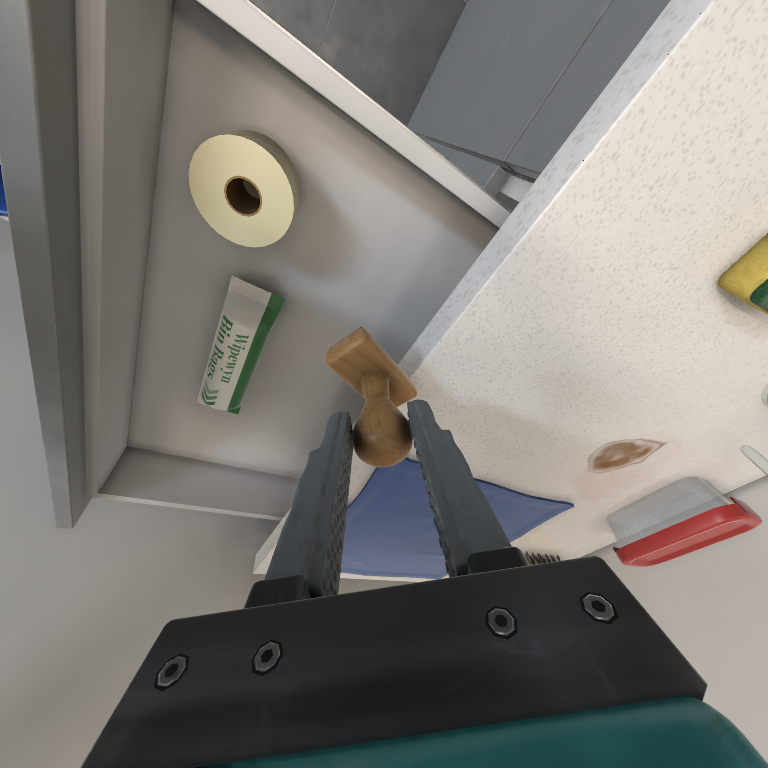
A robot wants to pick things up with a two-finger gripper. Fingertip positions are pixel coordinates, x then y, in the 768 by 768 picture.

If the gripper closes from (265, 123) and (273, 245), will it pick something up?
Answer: Yes

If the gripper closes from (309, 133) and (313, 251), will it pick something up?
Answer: No

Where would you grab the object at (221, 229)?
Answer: [[200, 129], [292, 236]]

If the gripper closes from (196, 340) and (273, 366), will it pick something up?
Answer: Yes

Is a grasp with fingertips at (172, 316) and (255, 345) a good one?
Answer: No

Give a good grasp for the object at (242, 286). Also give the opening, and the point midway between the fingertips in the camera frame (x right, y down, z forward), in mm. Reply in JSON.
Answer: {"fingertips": [[206, 334], [270, 356]], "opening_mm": 70, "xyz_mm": [-164, -43, 347]}

